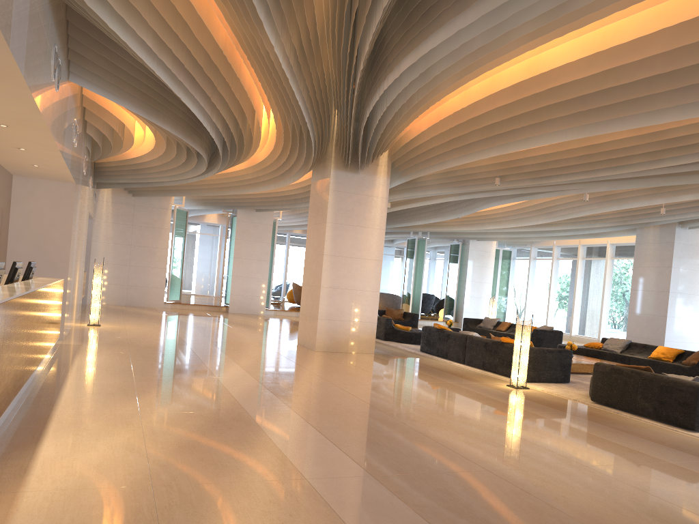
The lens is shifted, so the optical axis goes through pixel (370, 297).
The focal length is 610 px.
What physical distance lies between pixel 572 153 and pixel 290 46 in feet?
18.3

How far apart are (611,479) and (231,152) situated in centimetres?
1070

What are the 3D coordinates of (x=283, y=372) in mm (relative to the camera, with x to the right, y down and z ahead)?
(-1261, 1093, 8788)

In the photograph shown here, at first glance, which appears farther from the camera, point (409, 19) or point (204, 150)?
point (204, 150)

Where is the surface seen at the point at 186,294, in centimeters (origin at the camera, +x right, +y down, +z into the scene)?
(-831, -11, 2726)

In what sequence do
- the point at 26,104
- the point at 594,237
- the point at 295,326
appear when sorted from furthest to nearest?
the point at 594,237, the point at 295,326, the point at 26,104

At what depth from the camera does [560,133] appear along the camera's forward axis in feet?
26.5

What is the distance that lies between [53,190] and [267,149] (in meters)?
4.52

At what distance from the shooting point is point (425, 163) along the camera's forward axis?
1096 cm

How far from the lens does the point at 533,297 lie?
24.3 metres

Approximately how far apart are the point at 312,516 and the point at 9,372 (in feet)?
9.19

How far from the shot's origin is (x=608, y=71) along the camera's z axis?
661 cm

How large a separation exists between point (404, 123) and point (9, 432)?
6.63 meters

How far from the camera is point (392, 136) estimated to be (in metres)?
9.95

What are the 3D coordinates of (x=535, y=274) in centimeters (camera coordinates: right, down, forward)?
(663, -90, 2432)

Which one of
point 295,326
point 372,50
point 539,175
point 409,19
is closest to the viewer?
point 409,19

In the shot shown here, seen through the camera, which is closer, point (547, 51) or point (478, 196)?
point (547, 51)

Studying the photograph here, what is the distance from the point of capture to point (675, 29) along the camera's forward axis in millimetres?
5662

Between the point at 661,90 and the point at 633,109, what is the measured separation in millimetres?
547

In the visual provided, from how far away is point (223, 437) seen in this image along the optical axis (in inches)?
198

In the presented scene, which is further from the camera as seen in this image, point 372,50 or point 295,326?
point 295,326

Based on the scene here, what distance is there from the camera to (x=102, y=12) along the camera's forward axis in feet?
17.5

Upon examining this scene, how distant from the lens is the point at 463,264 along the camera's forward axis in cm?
2438
